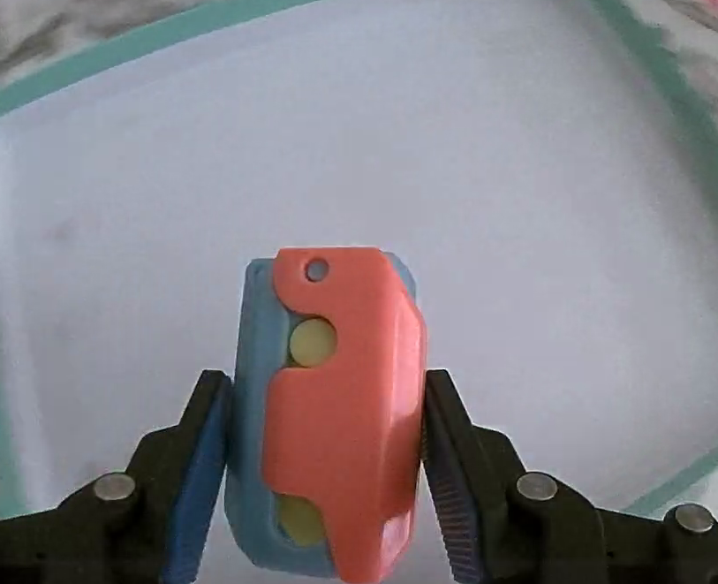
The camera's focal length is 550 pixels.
From the camera, how far is point (293, 203)?
197 millimetres.
How far is point (76, 398) from me, looking through this camera?
175 millimetres.
What depth would a depth sensor at the camera report for point (510, 386)?
179 millimetres.
How much distance separates the camera from point (363, 403)?
100 millimetres.
